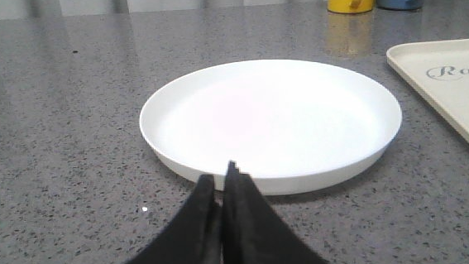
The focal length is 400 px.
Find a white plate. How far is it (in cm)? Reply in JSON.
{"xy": [271, 120], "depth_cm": 31.5}
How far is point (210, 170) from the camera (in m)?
0.234
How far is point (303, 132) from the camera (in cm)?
29.5
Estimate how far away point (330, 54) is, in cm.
45.2
